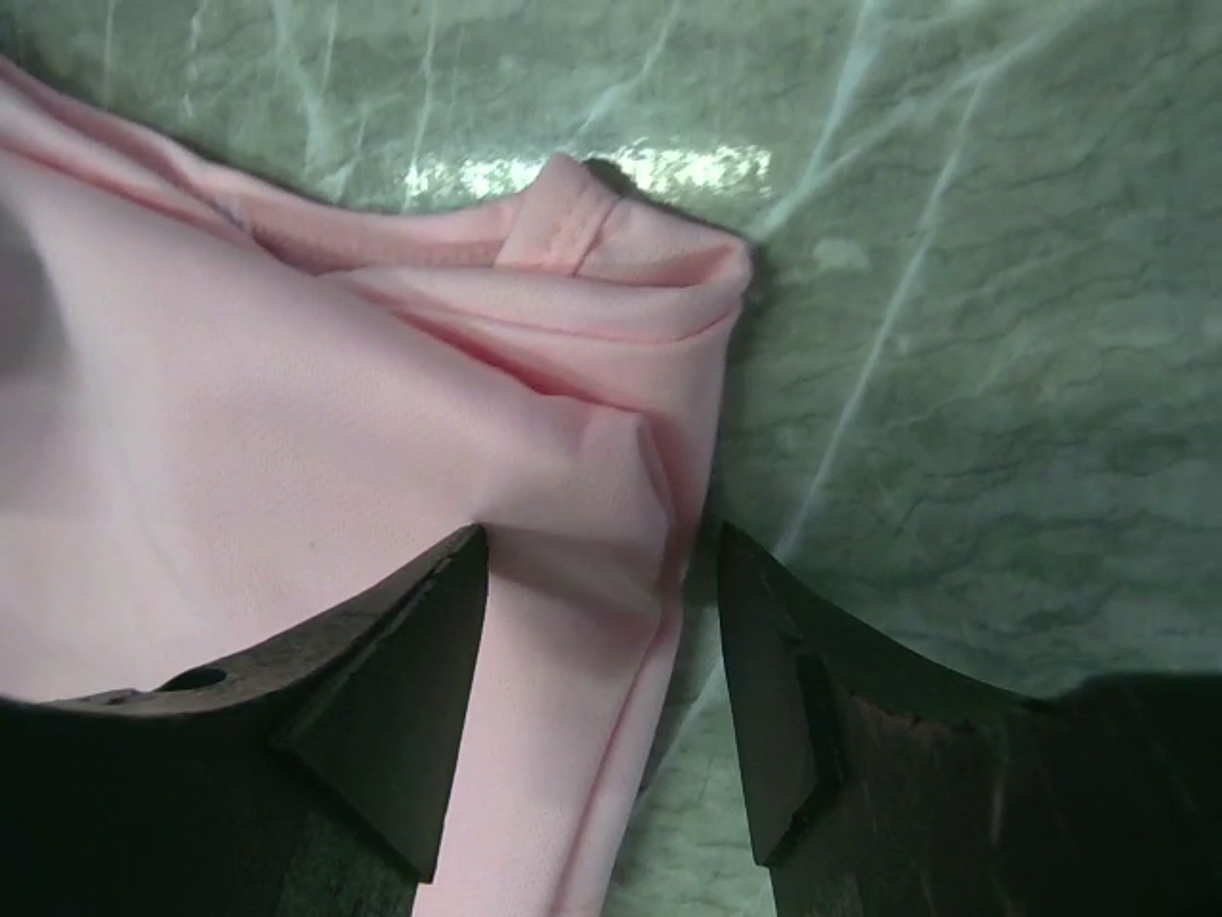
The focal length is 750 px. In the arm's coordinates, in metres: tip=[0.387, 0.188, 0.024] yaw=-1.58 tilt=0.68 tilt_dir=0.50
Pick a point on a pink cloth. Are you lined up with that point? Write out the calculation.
Pink cloth: at (270, 390)
Where the gripper would land if lowered vertically: (599, 548)
Error right in the picture ≈ -0.066 m
Error up in the picture ≈ 0.029 m
Picture right, in the arm's axes = (cos(yaw), sin(yaw)) = (cos(-1.58), sin(-1.58)) = (-0.009, -1.000)
Picture up, in the arm's axes = (-sin(yaw), cos(yaw)) = (1.000, -0.009)
Move = error right × picture right + error up × picture up = -0.066 × (-0.009, -1.000) + 0.029 × (1.000, -0.009) = (0.030, 0.066) m
New position = tip + move = (0.387, 0.188) + (0.030, 0.066) = (0.417, 0.254) m
Length of the move = √(0.030² + 0.066²) = 0.072 m
Lined up (within 0.02 m)? 0.072 ≥ 0.02, so no
